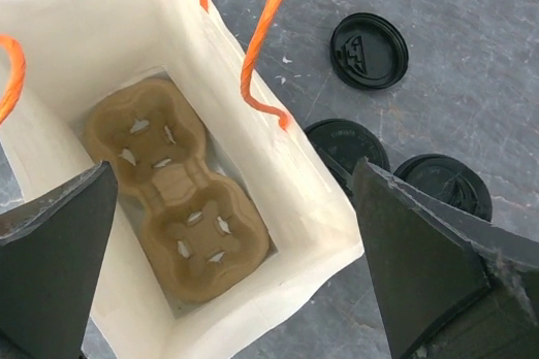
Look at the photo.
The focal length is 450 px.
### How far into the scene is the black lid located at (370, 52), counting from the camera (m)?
0.513 meters.

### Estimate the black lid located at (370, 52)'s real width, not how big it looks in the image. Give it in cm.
9.4 centimeters.

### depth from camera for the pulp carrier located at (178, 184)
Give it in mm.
418 millimeters.

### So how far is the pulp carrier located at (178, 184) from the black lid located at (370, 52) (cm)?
26.8 centimeters.

